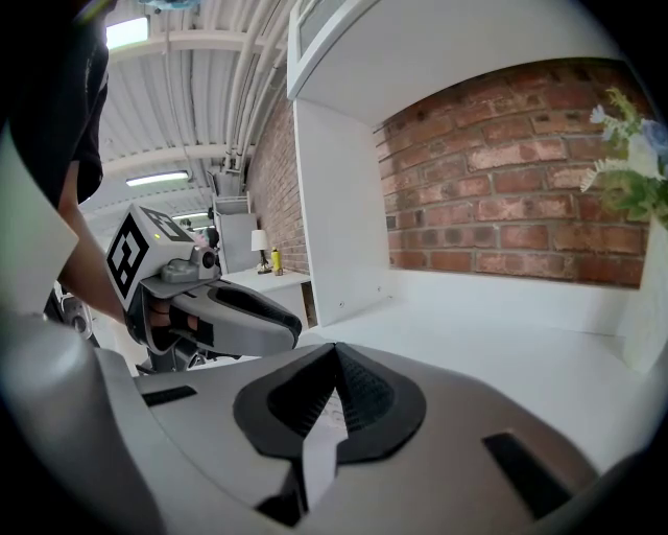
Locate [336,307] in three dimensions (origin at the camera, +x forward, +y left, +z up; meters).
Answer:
(0.340, -0.002, -0.093)

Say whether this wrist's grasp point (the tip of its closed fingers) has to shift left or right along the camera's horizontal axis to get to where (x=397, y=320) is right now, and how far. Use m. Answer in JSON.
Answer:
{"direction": "right", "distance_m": 0.136}

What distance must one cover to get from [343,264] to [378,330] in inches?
6.04

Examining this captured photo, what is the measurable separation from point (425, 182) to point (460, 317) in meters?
0.348

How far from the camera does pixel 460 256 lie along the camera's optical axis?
13.14 inches

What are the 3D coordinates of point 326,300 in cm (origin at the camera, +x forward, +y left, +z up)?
(32.3, 2.0, -7.2)

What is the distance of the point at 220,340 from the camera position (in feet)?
0.277

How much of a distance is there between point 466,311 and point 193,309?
16.79 inches

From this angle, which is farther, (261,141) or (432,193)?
(261,141)

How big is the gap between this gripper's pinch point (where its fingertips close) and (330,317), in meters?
0.232

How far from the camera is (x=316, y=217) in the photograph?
29.9 cm

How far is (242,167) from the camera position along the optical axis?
2.359 meters

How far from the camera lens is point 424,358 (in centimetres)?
19.0

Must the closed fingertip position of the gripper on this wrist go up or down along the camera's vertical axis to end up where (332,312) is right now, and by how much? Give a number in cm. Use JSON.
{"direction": "down", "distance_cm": 5.0}

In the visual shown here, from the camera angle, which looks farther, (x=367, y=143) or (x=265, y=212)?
(x=265, y=212)

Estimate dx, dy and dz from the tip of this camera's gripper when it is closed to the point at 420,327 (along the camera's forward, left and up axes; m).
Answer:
(0.162, -0.167, -0.065)

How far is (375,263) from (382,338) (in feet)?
0.647

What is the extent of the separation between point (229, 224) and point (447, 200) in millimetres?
2369

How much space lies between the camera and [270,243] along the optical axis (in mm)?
1841

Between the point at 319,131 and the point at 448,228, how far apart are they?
0.384 metres

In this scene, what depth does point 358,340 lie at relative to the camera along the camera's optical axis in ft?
0.868

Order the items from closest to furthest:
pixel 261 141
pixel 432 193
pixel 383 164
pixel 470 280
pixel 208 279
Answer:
pixel 208 279 < pixel 470 280 < pixel 432 193 < pixel 383 164 < pixel 261 141

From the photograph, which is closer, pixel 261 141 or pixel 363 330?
pixel 363 330

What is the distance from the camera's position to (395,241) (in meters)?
0.492

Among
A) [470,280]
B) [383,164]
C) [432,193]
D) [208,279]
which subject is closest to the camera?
[208,279]

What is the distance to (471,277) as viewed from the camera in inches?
10.38

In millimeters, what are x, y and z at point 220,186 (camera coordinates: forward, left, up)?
(2899, 2605, 1790)
